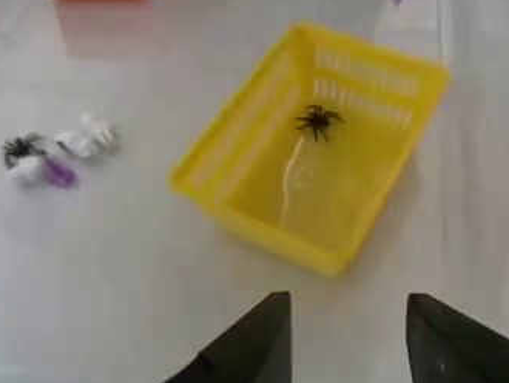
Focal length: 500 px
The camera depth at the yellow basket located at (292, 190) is 33 cm.
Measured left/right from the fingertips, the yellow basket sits 2 cm left.
